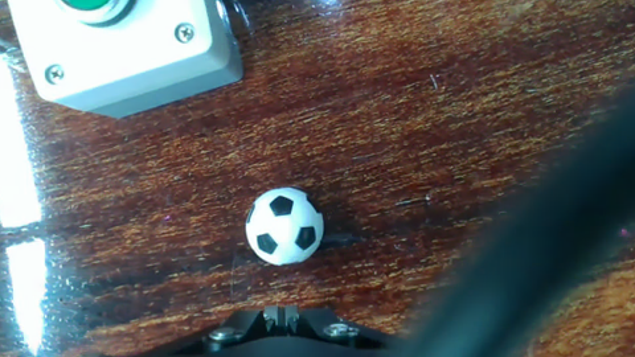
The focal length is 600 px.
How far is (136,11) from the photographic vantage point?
0.729 ft

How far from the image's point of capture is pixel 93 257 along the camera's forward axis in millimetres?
299

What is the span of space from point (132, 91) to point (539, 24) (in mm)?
193

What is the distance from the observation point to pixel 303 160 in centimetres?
29.5

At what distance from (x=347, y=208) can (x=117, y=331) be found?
0.13m

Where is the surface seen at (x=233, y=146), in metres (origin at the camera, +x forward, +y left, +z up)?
(0.296, 0.042, 0.016)

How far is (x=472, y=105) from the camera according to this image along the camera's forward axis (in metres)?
0.29

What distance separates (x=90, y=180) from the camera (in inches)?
11.79

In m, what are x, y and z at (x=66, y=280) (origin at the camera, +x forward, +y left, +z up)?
(0.300, 0.126, -0.052)

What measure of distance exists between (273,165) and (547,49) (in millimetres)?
143

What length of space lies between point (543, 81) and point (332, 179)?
111 mm

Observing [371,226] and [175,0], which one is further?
[371,226]

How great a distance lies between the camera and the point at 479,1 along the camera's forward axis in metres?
0.29

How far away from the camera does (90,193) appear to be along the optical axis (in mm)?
299

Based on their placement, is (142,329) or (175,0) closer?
(175,0)

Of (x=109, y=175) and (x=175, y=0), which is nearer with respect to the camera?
(x=175, y=0)

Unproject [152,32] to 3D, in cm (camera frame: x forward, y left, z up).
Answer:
(22.3, 6.3, 5.5)

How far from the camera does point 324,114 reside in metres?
0.29

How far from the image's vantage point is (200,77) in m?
0.26

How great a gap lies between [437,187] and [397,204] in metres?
0.02

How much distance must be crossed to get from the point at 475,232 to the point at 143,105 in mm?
170
